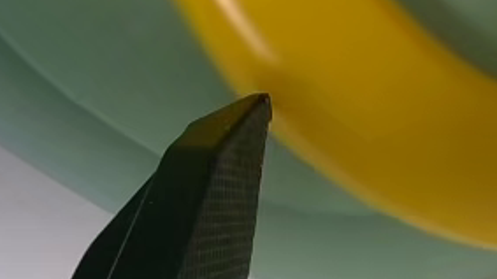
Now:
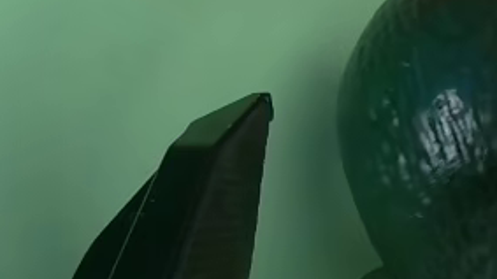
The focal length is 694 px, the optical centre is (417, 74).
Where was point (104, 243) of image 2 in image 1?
on the gripper
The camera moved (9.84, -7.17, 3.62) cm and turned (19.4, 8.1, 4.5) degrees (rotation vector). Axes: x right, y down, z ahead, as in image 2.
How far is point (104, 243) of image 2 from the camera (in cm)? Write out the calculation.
In image 1: it moves with the camera, so can't triangulate
Estimated depth ≈ 8.5 cm
